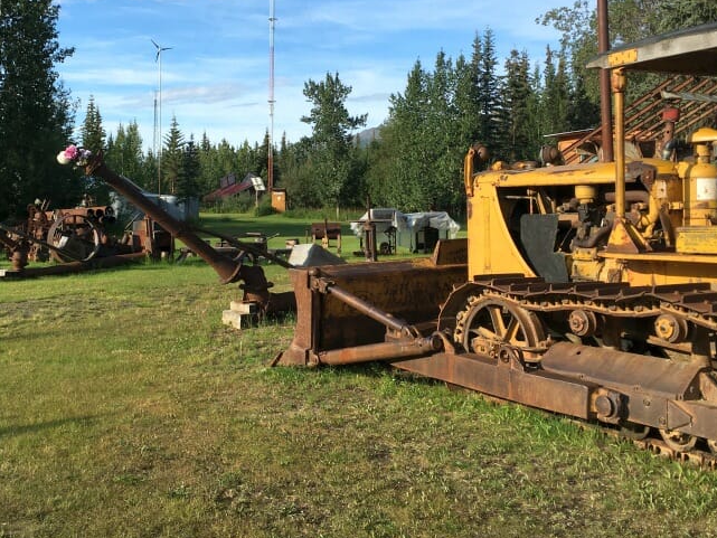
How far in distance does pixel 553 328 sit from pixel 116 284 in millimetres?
10882

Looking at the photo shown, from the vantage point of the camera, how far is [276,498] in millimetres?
4730

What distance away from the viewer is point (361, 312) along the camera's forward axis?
7.65 metres

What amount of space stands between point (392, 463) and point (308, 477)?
2.02 ft

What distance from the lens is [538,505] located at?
183 inches

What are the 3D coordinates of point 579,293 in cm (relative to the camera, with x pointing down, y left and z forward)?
(17, -155, 566)

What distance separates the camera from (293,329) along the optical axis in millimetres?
10444

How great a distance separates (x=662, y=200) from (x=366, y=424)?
279 centimetres

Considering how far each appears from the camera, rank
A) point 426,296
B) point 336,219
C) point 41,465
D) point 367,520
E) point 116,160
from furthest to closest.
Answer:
point 116,160 → point 336,219 → point 426,296 → point 41,465 → point 367,520

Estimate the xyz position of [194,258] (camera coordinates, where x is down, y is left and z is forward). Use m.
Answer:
(-0.27, 4.32, 20.56)

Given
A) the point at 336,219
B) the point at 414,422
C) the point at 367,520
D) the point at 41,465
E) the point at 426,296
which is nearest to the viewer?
the point at 367,520

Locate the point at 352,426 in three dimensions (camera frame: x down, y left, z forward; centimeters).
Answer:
(122, 5, 620)

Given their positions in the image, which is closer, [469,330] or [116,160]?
[469,330]

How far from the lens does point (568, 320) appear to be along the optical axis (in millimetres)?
6097

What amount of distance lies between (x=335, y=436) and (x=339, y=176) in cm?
4776

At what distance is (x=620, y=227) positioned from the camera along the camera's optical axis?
589 centimetres

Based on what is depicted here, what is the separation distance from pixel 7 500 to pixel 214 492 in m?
1.23

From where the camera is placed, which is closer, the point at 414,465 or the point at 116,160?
the point at 414,465

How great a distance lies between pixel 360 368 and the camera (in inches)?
317

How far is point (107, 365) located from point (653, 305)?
5.55 m

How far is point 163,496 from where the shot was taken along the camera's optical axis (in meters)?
4.74

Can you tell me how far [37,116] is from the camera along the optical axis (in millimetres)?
33647

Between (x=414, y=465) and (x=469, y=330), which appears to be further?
(x=469, y=330)
